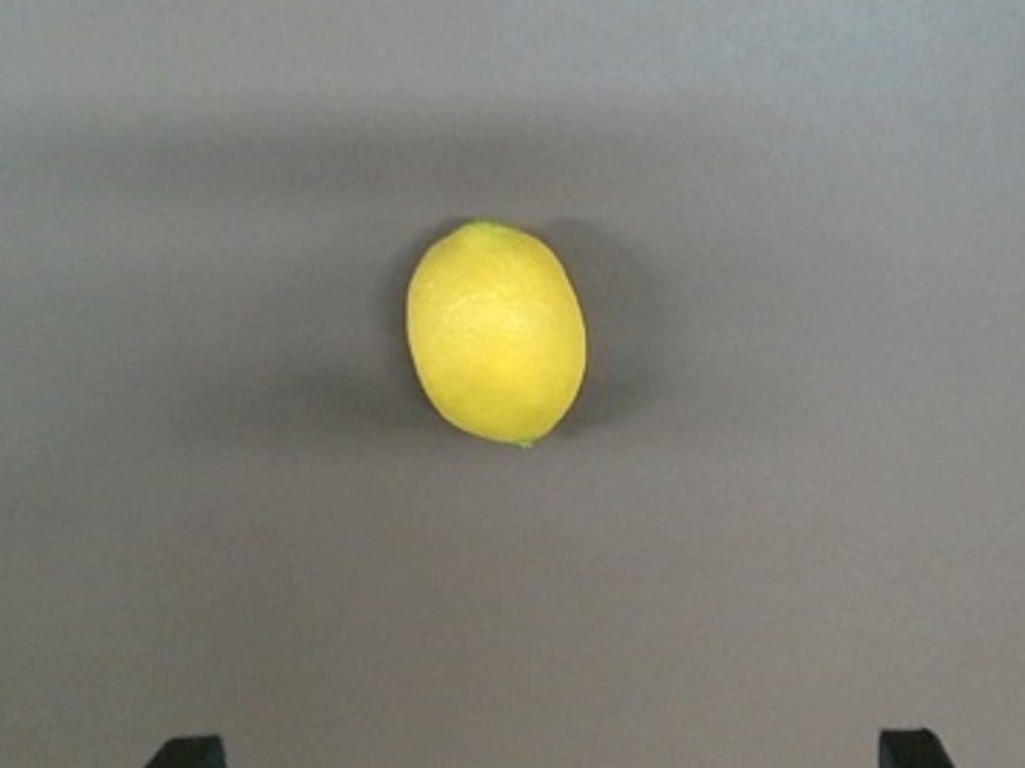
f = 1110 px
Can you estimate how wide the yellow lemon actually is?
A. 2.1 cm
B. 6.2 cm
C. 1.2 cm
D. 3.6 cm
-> B.
